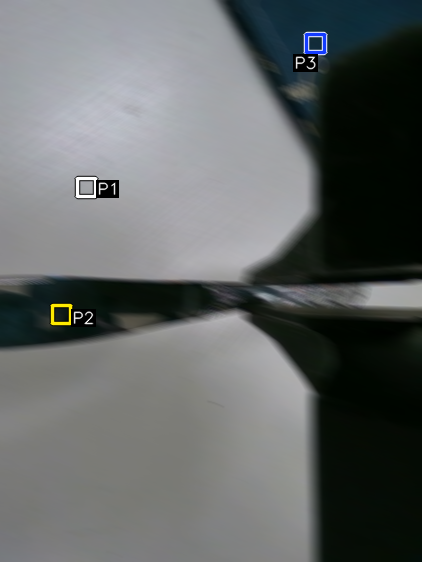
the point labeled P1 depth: 6.1 inches
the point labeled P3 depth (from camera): 8.8 inches
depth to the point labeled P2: 4.0 inches
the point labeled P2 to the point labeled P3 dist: 9.2 inches
